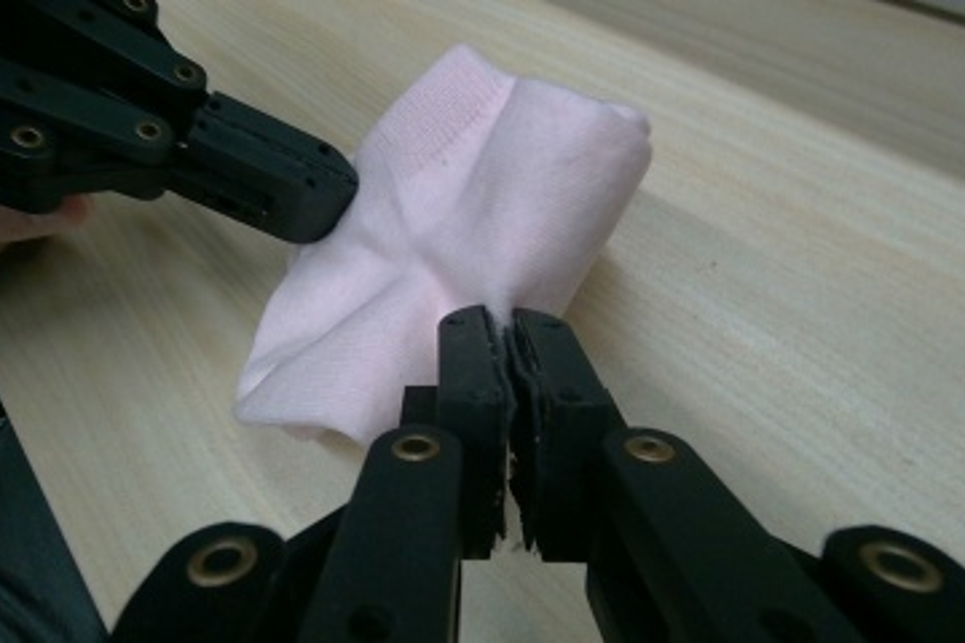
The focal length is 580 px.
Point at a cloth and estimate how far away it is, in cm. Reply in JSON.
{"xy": [502, 162], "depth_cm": 9.7}
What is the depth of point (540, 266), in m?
0.094
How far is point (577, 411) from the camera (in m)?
0.069
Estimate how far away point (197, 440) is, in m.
0.156
